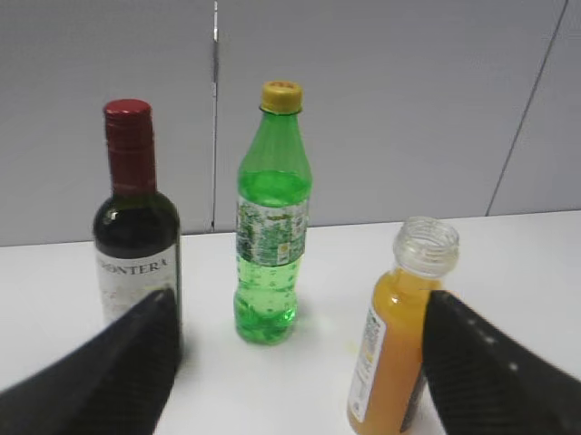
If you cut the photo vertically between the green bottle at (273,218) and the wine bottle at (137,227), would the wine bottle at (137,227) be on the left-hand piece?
Yes
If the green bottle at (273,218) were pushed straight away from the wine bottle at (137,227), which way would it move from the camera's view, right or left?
Right
